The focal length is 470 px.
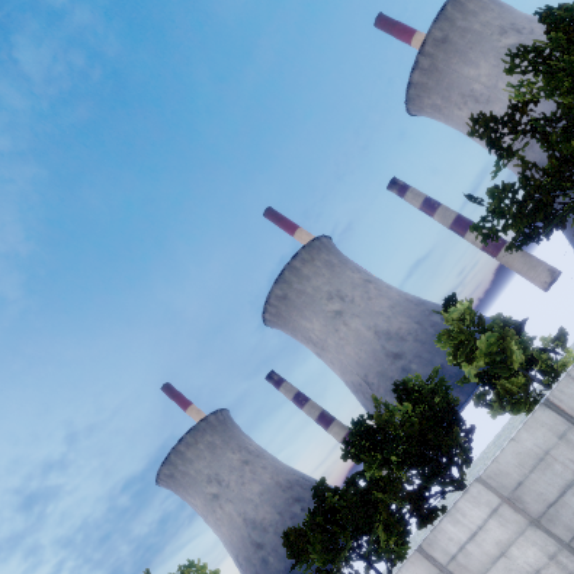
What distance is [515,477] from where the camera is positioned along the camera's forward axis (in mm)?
12090

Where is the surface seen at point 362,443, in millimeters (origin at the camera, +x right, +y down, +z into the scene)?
(3077, 6363, 17817)

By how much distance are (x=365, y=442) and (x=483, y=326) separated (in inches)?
258

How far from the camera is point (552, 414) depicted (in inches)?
466

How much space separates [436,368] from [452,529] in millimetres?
8270

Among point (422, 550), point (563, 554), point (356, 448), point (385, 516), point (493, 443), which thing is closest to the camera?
point (563, 554)

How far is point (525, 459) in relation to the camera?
474 inches

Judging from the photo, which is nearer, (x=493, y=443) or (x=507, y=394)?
(x=507, y=394)

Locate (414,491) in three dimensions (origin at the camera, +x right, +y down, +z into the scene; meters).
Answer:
(5.07, 8.11, 17.15)

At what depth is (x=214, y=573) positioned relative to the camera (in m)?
19.8

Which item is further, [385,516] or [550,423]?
[385,516]

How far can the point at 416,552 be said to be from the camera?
13.1 metres

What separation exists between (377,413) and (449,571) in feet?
22.1

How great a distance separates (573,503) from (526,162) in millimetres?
11224

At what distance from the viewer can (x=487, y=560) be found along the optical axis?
40.4ft

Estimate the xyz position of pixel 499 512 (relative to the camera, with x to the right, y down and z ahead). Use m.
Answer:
(6.09, 6.47, 12.29)

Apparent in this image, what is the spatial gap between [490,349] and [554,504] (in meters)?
6.38

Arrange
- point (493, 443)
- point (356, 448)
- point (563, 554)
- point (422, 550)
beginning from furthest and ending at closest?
point (493, 443), point (356, 448), point (422, 550), point (563, 554)

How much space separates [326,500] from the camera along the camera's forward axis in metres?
19.3

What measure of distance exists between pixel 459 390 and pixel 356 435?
212ft

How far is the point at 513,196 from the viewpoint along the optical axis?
1651 cm

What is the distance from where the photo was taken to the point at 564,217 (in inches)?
627
